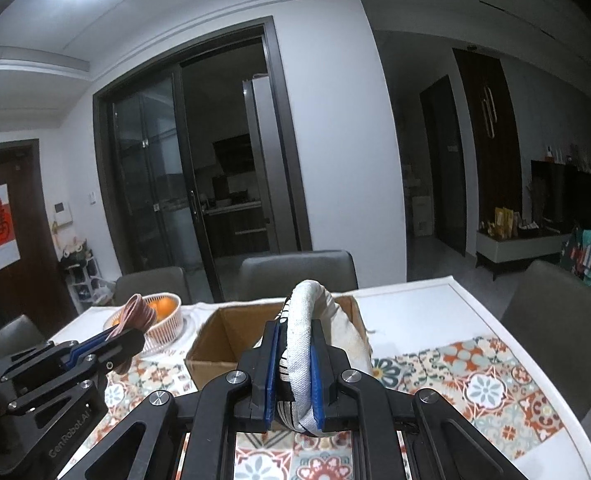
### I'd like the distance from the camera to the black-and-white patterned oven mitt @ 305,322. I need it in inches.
4.2 in.

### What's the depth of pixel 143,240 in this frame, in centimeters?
177.4 cm.

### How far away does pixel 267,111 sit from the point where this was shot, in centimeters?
150.2 cm.

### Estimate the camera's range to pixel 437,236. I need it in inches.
127.4 in.

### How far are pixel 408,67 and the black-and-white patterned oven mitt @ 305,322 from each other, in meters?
3.565 m.

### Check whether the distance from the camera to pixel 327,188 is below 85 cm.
No.

